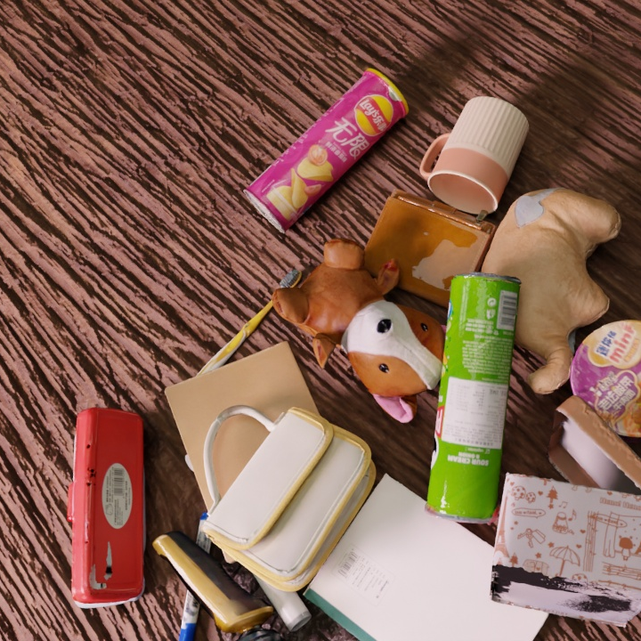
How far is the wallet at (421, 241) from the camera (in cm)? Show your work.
Opposite edges: (375, 225), (479, 270)
True size across the view ≈ 12.5 cm
Apparent size = √((479 − 375)² + (270 − 225)²) = 113 px
Focal length ≈ 820 px
Depth = focal length × true size ÷ apparent size = 820 × 12.5 ÷ 113 = 90.7 cm
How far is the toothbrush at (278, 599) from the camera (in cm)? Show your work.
Opposite edges: (186, 456), (186, 626)
True size across the view ≈ 17.8 cm
Apparent size = 626 − 456 = 170 px
Depth = focal length × true size ÷ apparent size = 820 × 17.8 ÷ 170 = 85.9 cm
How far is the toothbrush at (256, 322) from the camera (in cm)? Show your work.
Opposite edges: (299, 270), (207, 372)
True size across the view ≈ 15.8 cm
Apparent size = √((299 − 207)² + (372 − 270)²) = 137 px
Depth = focal length × true size ÷ apparent size = 820 × 15.8 ÷ 137 = 94.6 cm
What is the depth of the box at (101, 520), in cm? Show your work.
Opposite edges: (106, 408), (105, 606)
True size across the view ≈ 21.3 cm
Apparent size = √((106 − 105)² + (606 − 408)²) = 198 px
Depth = focal length × true size ÷ apparent size = 820 × 21.3 ÷ 198 = 88.2 cm
